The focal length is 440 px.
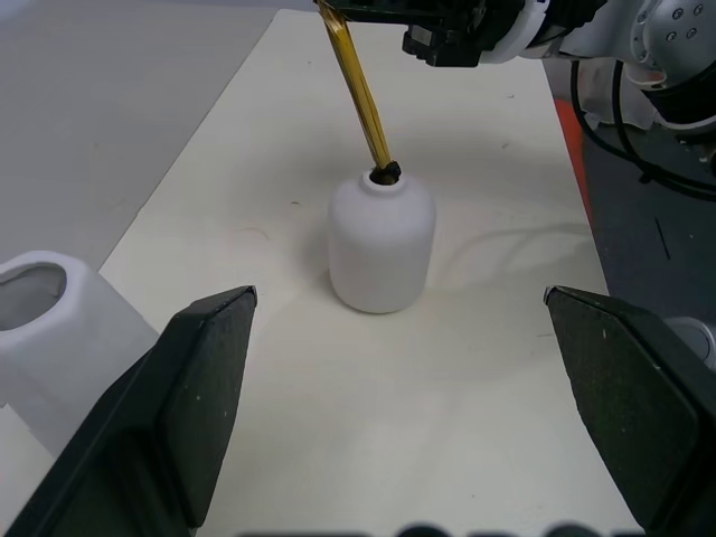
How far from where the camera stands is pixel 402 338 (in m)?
0.295

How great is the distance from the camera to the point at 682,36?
9.60 inches

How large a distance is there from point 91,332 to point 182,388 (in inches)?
4.64

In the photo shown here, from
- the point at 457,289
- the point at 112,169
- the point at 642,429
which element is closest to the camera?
the point at 642,429

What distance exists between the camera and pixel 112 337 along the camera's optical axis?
0.169m

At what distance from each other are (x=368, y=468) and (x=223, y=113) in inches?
15.89

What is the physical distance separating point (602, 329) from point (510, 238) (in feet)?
0.943

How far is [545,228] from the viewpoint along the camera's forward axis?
36.3 centimetres

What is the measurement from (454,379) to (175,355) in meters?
0.233

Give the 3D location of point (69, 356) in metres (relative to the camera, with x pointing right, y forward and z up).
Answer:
(-0.100, 0.152, -0.030)

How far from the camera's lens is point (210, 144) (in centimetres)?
44.3

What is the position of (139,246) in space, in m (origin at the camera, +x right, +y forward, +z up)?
(-0.176, 0.353, 0.020)

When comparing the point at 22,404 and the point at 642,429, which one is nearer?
the point at 642,429

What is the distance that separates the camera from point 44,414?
0.528 ft

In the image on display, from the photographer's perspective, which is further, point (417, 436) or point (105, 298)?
point (417, 436)

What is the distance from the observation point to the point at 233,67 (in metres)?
0.558

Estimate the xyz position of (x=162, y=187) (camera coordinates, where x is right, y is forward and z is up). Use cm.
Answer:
(-17.9, 40.1, 7.7)

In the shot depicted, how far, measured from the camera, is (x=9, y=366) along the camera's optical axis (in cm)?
14.1

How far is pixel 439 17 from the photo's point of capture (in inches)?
8.46

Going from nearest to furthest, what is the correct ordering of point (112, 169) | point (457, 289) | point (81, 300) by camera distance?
1. point (81, 300)
2. point (457, 289)
3. point (112, 169)

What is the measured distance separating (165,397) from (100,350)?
123 mm

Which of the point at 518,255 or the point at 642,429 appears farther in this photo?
the point at 518,255
